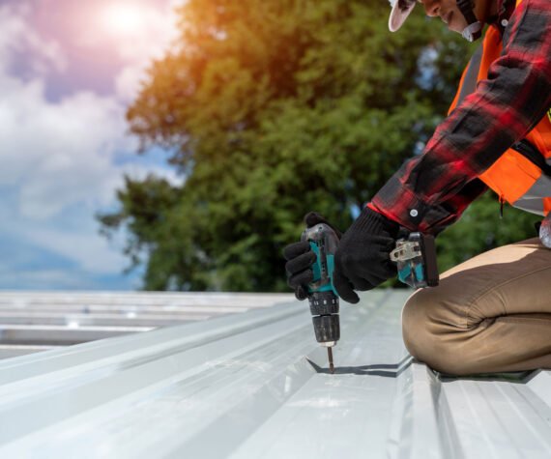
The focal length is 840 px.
the black work glove at pixel (364,254) depth:
118 cm
estimated 3D distance, the drill battery pack at pixel (417,261) to the black work glove at pixel (364,254):
7 cm
the drill battery pack distance from viewpoint:
118 cm
Euclidean the shirt cuff at pixel (408,208)–the cordless drill at pixel (324,268):
16 cm
